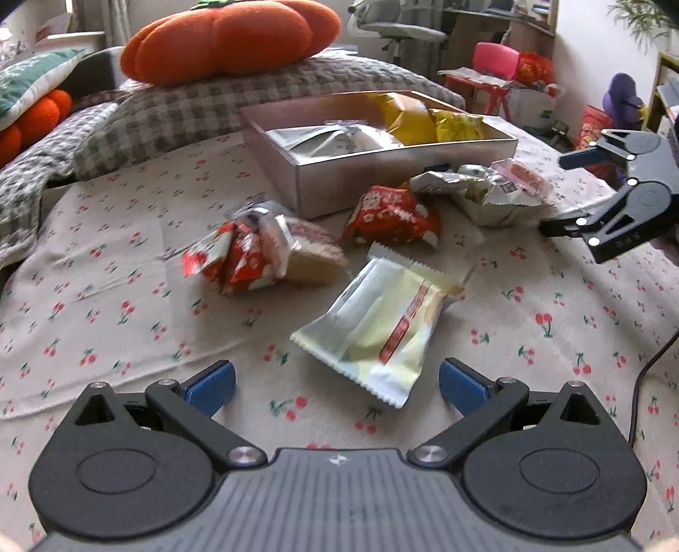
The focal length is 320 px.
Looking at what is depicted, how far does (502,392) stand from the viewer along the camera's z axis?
8.4 centimetres

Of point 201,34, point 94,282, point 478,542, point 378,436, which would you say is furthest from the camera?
point 201,34

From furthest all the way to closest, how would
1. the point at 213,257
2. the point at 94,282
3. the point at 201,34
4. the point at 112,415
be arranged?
the point at 201,34 > the point at 94,282 > the point at 213,257 > the point at 112,415

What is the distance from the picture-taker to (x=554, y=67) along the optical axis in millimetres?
1123

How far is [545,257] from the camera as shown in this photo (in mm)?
207

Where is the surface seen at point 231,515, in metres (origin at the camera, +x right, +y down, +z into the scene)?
(-0.018, 0.039, 0.042)

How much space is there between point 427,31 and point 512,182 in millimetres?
1748

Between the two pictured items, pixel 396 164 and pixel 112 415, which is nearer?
pixel 112 415

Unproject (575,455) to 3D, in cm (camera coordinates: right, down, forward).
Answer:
(5.4, 3.7, 4.8)

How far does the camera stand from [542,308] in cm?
17.2

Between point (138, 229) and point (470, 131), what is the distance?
34.1cm

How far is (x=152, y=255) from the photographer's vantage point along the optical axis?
0.691ft

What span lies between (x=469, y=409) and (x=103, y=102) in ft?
2.858

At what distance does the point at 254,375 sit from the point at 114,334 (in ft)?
0.331

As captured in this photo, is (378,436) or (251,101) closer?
(378,436)

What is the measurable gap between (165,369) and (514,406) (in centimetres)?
16.2

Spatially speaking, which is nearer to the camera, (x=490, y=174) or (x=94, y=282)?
(x=94, y=282)

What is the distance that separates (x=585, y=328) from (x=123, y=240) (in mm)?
359

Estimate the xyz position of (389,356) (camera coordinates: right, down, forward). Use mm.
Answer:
(25, 32, 147)

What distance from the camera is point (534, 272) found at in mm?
195

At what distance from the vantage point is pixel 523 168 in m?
0.227

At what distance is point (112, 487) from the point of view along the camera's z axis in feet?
0.132

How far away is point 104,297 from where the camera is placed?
0.182m
